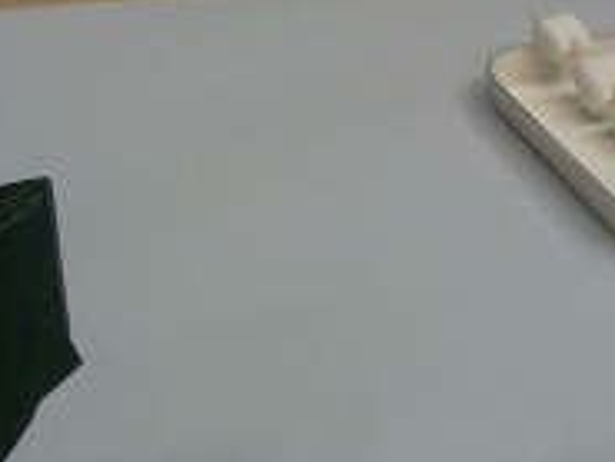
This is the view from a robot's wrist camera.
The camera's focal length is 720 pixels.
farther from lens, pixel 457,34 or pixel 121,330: pixel 457,34
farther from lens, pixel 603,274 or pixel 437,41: pixel 437,41
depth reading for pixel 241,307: 243mm
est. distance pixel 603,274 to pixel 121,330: 166mm
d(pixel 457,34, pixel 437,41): 16mm
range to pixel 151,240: 269mm
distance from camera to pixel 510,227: 274mm
